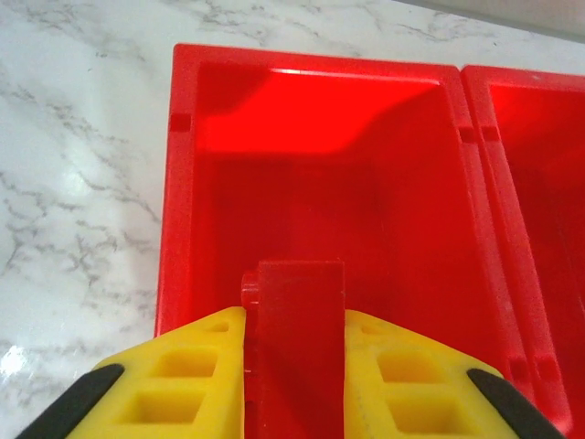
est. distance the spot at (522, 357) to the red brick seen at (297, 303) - 9 cm
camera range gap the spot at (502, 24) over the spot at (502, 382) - 23 cm
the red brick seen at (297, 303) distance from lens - 8 cm
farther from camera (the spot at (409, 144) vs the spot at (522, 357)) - the spot at (409, 144)
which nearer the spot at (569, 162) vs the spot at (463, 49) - the spot at (569, 162)
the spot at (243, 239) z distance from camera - 19 cm
